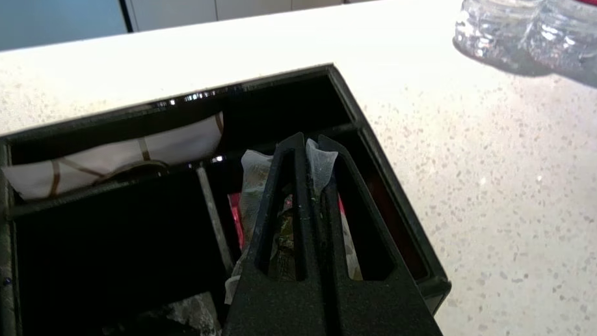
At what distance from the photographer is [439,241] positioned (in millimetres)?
264

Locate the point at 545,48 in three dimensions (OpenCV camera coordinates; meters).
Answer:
(0.219, -0.106, 0.390)

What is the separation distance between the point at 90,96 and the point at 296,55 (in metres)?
0.183

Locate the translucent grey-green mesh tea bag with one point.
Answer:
(320,163)

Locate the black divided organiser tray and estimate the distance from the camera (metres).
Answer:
(162, 111), 0.188 metres

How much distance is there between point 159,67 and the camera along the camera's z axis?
36.6cm

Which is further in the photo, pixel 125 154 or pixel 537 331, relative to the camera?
pixel 537 331

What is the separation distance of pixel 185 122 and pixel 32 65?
254 millimetres

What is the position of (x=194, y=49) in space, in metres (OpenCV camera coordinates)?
(-0.098, -0.110, 0.389)

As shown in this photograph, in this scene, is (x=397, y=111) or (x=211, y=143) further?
(x=397, y=111)

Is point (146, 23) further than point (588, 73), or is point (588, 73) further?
point (146, 23)

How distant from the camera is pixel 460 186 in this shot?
296 mm

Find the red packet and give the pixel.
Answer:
[237, 223]

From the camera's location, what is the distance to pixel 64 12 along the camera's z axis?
1.260 m

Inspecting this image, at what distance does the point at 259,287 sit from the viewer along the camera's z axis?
3.08 inches

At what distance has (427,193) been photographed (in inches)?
11.40

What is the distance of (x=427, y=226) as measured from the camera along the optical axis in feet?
0.888

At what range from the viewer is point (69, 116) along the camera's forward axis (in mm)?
317

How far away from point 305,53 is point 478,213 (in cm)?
20.9

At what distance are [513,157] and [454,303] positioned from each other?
0.137m
